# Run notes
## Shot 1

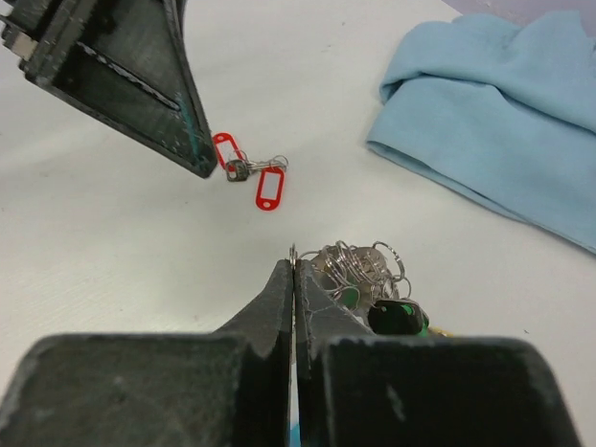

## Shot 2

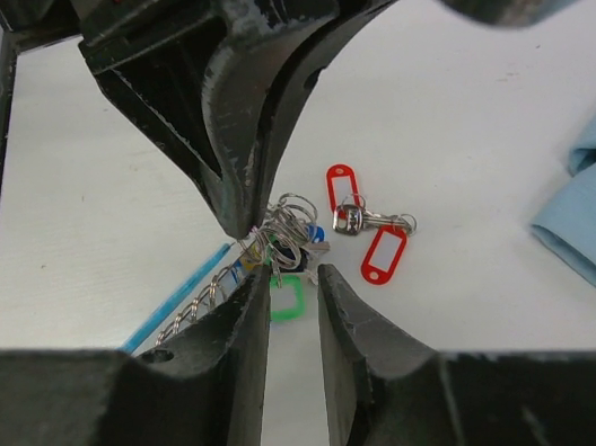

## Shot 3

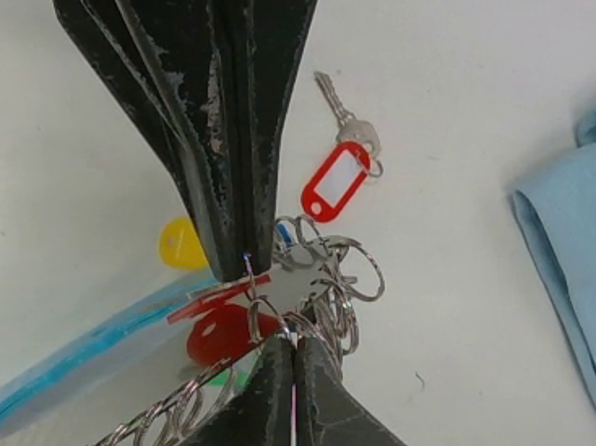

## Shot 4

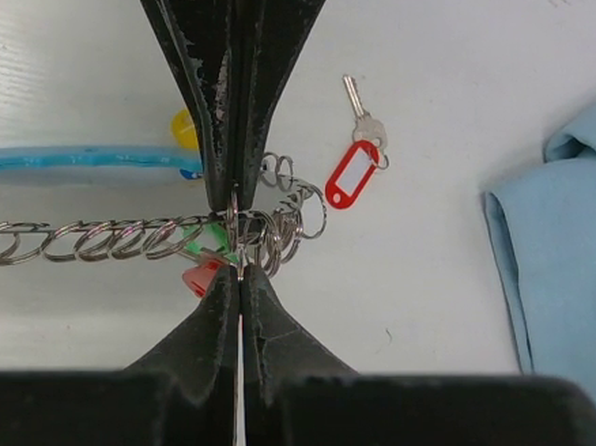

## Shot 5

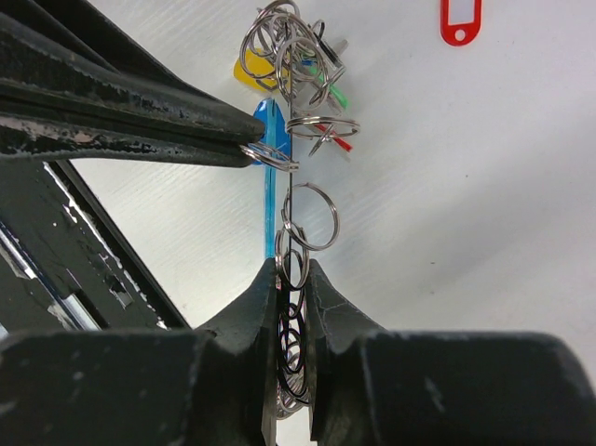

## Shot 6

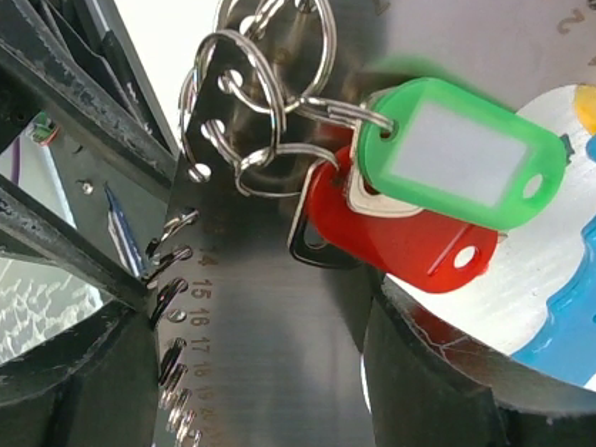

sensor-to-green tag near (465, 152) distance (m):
0.105
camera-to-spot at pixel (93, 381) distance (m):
0.081
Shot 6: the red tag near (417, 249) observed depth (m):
0.115
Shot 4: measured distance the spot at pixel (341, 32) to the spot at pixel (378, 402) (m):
0.328
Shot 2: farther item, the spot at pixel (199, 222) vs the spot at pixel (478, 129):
spot at pixel (478, 129)
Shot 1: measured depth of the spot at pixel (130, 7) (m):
0.161
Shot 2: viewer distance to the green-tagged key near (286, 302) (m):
0.288
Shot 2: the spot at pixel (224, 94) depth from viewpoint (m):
0.095
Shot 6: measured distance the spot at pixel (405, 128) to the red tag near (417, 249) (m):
0.027
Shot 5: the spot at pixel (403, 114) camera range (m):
0.222
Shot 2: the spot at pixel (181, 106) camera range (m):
0.137
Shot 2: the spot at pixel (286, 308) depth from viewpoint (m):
0.286
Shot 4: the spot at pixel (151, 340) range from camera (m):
0.272
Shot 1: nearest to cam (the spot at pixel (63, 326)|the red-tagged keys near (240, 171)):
spot at pixel (63, 326)
